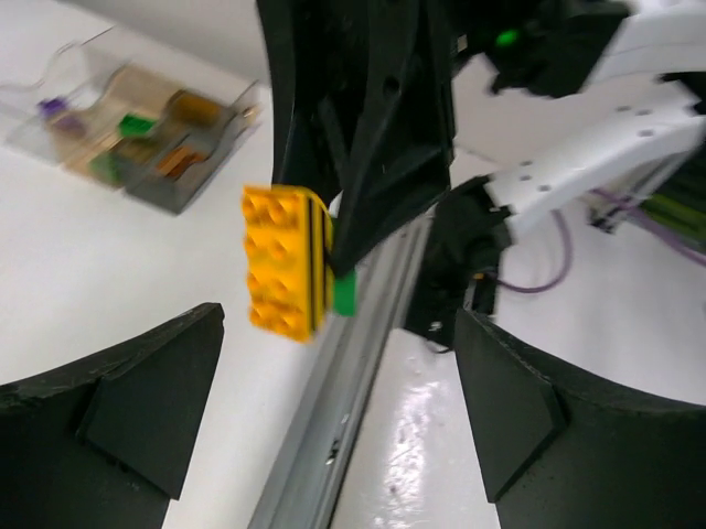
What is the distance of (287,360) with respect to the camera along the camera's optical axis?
1.493ft

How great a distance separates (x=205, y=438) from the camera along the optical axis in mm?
390

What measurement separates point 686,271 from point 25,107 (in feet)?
3.40

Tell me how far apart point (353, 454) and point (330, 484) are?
3.4 centimetres

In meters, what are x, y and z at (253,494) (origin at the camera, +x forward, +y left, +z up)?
(0.374, 0.087, -0.197)

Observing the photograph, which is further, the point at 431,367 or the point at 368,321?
the point at 368,321

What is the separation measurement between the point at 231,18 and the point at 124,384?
2.535 feet

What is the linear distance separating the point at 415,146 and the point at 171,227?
1.301ft

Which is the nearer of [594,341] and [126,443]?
[126,443]

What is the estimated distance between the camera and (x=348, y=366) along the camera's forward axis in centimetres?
48.1

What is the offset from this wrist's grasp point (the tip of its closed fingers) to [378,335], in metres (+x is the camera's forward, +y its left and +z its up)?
(0.367, -0.037, -0.063)

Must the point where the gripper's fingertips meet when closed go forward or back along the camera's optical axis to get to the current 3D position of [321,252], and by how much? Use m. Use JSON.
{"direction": "forward", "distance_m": 0.025}

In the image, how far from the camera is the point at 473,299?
56.6 centimetres

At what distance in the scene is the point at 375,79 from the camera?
0.17 m

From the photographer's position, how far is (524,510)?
0.287ft

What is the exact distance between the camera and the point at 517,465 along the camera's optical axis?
9.1 cm

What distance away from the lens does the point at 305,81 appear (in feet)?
0.65

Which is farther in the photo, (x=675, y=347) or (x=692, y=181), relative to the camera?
(x=692, y=181)

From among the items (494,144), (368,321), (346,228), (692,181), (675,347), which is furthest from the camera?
(692,181)

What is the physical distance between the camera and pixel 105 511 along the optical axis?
8.4 cm

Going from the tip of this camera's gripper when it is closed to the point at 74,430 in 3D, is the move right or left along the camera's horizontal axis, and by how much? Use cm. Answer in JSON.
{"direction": "left", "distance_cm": 4.1}

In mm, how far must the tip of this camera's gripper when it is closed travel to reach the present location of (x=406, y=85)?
98

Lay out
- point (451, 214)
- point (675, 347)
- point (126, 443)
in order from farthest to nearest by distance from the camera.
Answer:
point (675, 347) → point (451, 214) → point (126, 443)

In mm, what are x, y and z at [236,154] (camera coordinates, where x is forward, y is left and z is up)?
(616, 166, 162)

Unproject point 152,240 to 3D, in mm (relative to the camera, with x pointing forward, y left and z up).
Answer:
(497, 231, 32)

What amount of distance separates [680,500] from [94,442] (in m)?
0.09

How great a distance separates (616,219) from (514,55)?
576 mm
